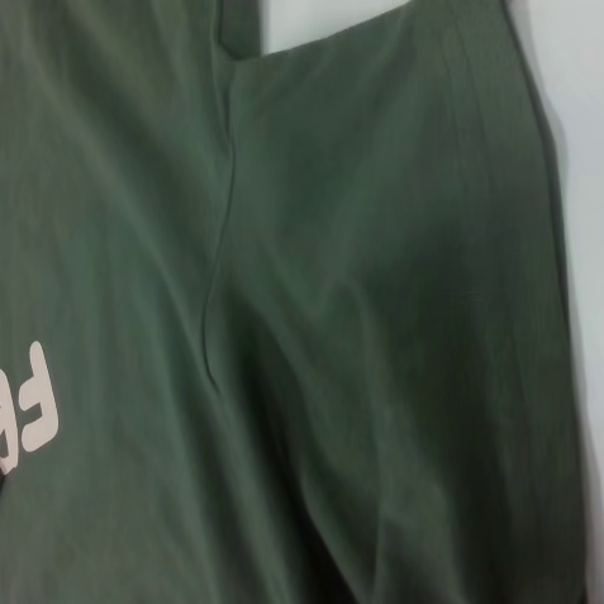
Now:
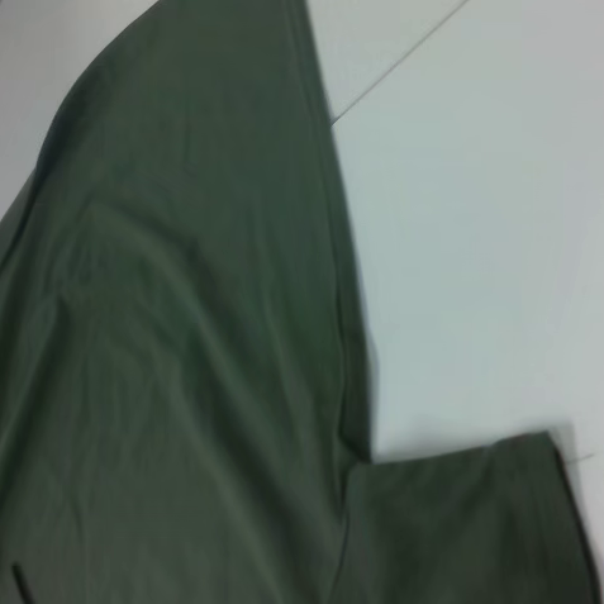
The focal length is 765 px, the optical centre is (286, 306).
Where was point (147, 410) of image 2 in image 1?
[1, 84]
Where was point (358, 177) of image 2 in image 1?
out of view
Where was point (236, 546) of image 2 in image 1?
[113, 217]
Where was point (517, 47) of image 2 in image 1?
out of view
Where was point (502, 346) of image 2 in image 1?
out of view
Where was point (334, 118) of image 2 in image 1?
out of view
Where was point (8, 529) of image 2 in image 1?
out of view
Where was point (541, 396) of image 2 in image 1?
out of view
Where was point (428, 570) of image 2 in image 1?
[331, 183]
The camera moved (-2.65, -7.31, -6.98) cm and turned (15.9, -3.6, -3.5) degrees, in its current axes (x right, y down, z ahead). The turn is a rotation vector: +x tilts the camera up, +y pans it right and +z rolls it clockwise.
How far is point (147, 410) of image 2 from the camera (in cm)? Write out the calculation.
Same point in image 1: (1, 84)
Lens distortion: small
With the camera's turn undone = (1, 84) rotated by (-15.9, 3.6, 3.5) degrees = (72, 290)
Disparity in y = 290 - 410 = -120 px
Pixels from centre = 290 - 306 = -16 px
Depth = (focal length * move down - pixels from centre * move ahead) / disparity = (765 * (-7.31) - (-16) * (-6.98)) / (-120) = (-5592.15 - 111.68) / (-120) = -5703.83 / (-120) = 47.5 cm
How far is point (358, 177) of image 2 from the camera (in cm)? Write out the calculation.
Same point in image 1: out of view, so can't triangulate
Depth by eye ≈ 39.7 cm
